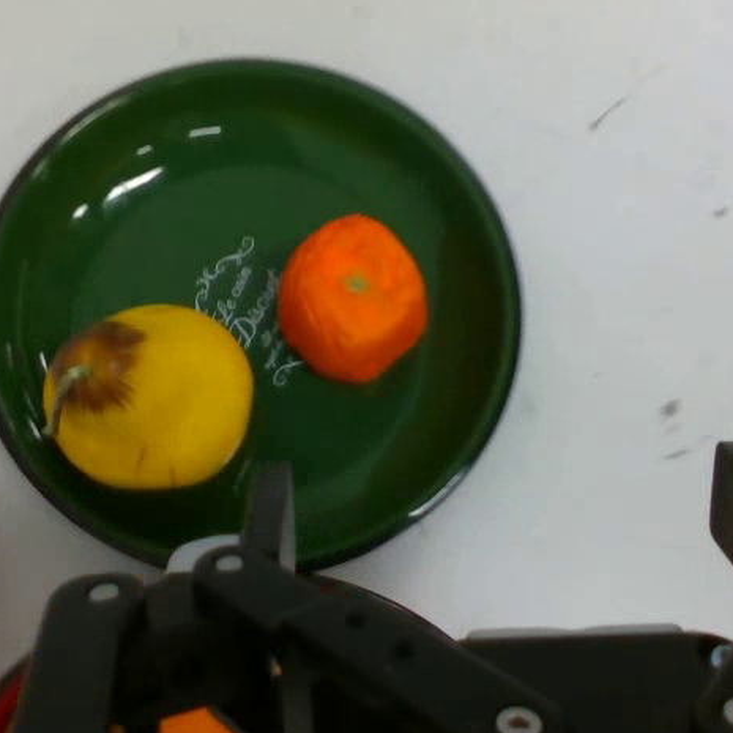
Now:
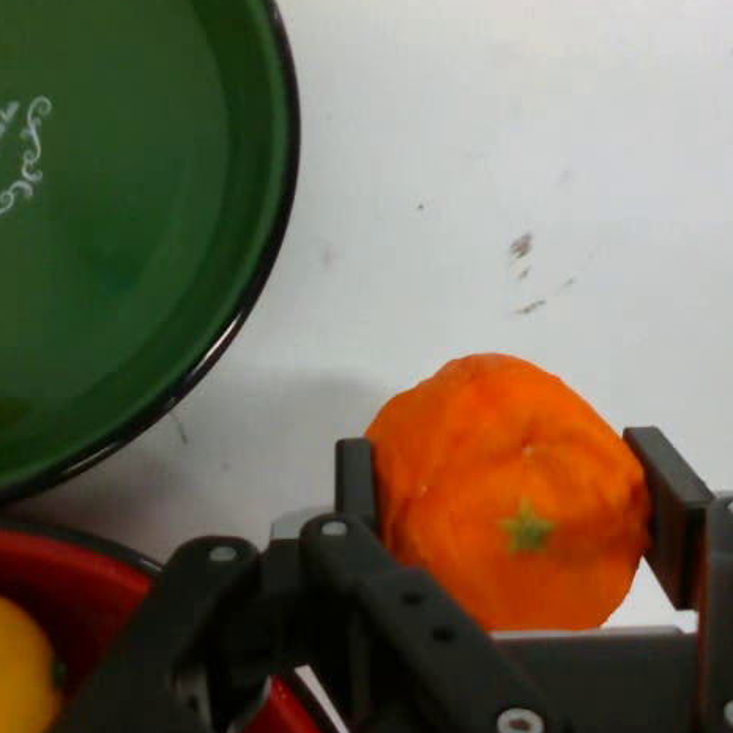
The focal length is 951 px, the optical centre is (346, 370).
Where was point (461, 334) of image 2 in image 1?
[624, 471]
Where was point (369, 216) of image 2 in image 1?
[559, 380]
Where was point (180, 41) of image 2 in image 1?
[432, 250]
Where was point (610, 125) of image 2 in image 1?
out of view
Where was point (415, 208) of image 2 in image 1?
[592, 376]
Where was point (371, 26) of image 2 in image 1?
[563, 242]
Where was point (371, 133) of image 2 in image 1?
[561, 319]
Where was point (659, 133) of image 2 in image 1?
out of view
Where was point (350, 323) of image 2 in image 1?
[544, 457]
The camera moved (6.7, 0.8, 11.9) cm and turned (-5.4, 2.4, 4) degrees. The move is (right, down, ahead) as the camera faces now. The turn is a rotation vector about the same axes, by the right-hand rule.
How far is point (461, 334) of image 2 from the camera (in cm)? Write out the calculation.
Same point in image 1: (624, 471)
Lens distortion: small
With the camera's turn undone = (624, 471) rotated by (5.4, -2.4, -4) degrees = (583, 363)
Disparity in x = 583 − 461 = 122 px
Pixels from centre = 583 − 346 = 237 px
Depth = (focal length × move right − pixels from centre × move ahead) ÷ disparity = (951 × 6.7 − 237 × 11.9) ÷ 122 = (6371.7 − 2820.3) ÷ 122 = 3551.4 ÷ 122 = 29.1 cm
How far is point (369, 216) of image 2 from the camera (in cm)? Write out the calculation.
Same point in image 1: (559, 380)
Lens distortion: small
With the camera's turn undone = (559, 380) rotated by (5.4, -2.4, -4) degrees = (515, 277)
Disparity in x = 515 − 369 = 146 px
Pixels from centre = 515 − 346 = 169 px
Depth = (focal length × move right − pixels from centre × move ahead) ÷ disparity = (951 × 6.7 − 169 × 11.9) ÷ 146 = (6371.7 − 2011.1) ÷ 146 = 4360.6 ÷ 146 = 29.9 cm
